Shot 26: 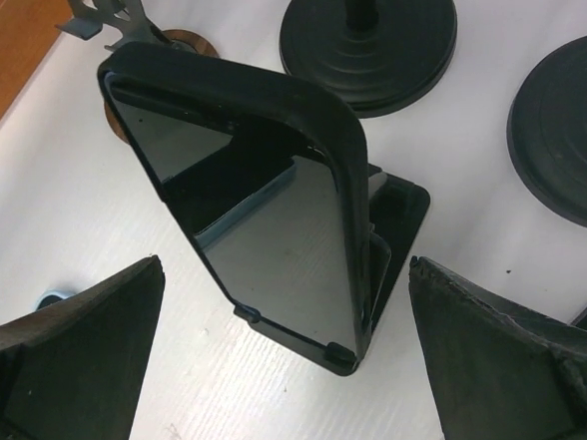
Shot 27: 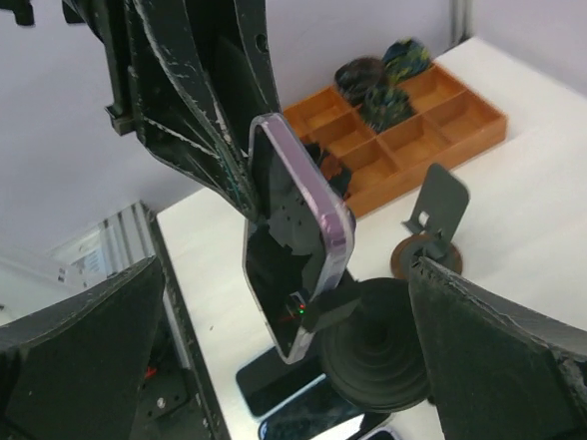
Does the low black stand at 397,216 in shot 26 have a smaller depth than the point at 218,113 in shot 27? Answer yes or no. No
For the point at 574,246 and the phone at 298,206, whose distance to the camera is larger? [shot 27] The point at 574,246
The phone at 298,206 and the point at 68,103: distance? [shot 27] 24.1 in
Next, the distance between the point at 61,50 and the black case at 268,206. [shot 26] 12.5 in
